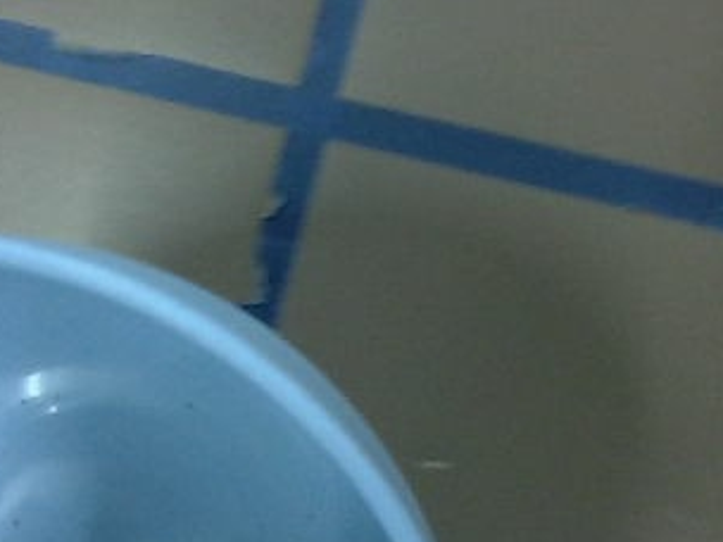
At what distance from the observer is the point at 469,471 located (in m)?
0.276

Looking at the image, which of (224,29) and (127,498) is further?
(224,29)

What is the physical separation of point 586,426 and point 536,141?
0.071 meters

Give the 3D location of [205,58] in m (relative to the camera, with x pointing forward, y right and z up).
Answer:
(0.263, -0.036, 0.050)

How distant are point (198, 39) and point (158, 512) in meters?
0.116

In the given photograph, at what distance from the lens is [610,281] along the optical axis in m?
0.267

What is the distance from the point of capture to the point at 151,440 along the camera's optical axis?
19.7 centimetres

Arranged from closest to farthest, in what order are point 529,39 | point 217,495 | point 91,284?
1. point 91,284
2. point 217,495
3. point 529,39

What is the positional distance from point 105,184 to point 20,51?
3.7cm

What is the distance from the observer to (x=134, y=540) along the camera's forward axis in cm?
20.2

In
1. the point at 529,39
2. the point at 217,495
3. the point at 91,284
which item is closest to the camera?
the point at 91,284

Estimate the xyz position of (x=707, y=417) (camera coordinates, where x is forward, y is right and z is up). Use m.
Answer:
(0.270, 0.085, -0.036)

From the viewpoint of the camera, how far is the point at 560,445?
10.78 inches

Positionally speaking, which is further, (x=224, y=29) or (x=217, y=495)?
(x=224, y=29)

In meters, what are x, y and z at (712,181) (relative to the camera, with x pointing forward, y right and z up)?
(0.262, 0.083, 0.021)

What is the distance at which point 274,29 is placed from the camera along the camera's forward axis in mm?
261

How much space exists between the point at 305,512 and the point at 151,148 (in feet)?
0.365

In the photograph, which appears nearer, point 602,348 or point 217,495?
point 217,495

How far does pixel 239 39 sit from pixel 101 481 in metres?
0.113

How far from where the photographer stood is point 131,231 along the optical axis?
26.9 centimetres

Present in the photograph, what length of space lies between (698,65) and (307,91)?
9.1 centimetres

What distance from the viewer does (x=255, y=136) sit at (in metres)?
0.264

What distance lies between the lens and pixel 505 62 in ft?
0.856
